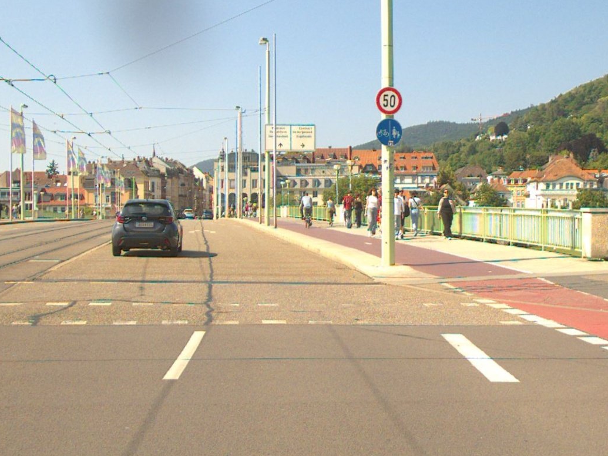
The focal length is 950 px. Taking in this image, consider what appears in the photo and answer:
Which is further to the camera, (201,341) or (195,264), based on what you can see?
(195,264)

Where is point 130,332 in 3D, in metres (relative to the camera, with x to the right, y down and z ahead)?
(-1.97, 1.12, 10.83)

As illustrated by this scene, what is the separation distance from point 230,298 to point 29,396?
703 cm

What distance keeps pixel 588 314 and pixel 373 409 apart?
22.2 feet

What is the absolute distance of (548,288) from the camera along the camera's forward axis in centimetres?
1593

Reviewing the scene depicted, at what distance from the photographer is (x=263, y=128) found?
5617cm

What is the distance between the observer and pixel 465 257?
2147cm

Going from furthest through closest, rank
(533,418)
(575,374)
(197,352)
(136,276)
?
(136,276) > (197,352) > (575,374) > (533,418)

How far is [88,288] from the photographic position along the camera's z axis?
1560cm

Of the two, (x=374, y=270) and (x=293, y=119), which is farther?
(x=293, y=119)

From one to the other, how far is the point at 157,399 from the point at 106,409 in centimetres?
44

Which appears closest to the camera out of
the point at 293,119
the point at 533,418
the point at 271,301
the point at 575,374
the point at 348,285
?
the point at 533,418

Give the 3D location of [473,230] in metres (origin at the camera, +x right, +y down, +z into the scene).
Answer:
(5.49, 0.09, 30.65)

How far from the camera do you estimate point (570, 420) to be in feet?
22.1

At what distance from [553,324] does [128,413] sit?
6.73 metres

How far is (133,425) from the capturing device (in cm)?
654

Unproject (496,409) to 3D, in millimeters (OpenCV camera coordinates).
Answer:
(1432, 1290, 7067)

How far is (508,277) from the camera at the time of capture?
57.1ft

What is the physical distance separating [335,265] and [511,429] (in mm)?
14870

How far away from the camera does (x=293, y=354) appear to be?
31.1 feet

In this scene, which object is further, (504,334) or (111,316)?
(111,316)

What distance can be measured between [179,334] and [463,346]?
3151mm

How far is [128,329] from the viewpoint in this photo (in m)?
11.0
